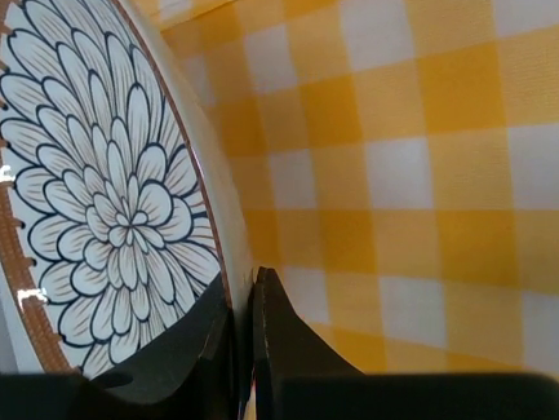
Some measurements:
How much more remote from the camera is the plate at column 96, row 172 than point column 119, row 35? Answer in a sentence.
That's about 0.043 m.

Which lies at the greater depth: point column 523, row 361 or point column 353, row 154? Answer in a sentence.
That's point column 353, row 154.

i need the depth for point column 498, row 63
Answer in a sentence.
The depth is 0.150 m.

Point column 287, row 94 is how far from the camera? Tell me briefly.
Approximately 0.209 m.

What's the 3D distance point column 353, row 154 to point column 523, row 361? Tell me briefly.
Approximately 0.090 m.

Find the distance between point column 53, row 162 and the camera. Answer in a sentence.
Point column 53, row 162 sits about 0.231 m away.

